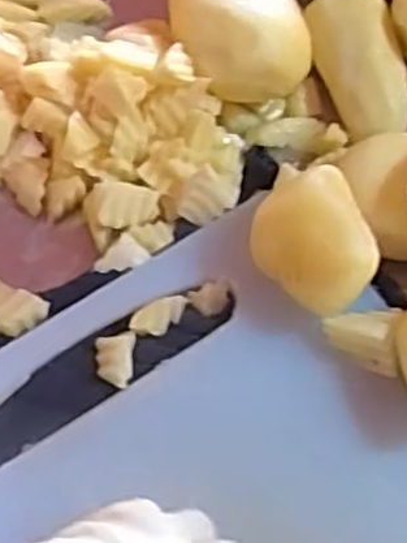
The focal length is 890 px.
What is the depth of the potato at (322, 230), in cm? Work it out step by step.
Endpoints: (321, 164), (320, 315)
True size ≈ 7.3 cm
Size in the image = √((321 − 320)² + (315 − 164)²) = 151 px
Depth = focal length × true size / size in the image = 890 × 7.3 / 151 = 43.0 cm
